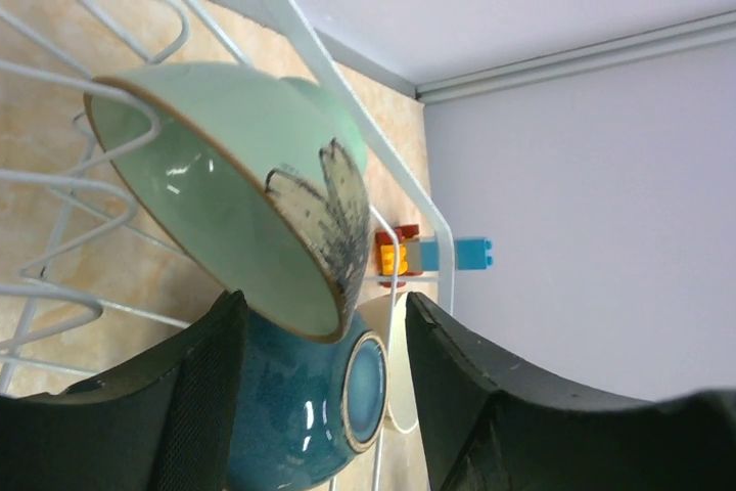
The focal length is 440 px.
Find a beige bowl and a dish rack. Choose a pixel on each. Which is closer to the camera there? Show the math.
Beige bowl: at (402, 419), depth ≈ 37.1 cm
Dish rack: at (333, 82), depth ≈ 17.0 cm
Compare the depths: 17.0 < 37.1
Closer: dish rack
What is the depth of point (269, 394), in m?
0.195
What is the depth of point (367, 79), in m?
0.492
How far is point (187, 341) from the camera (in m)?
0.099
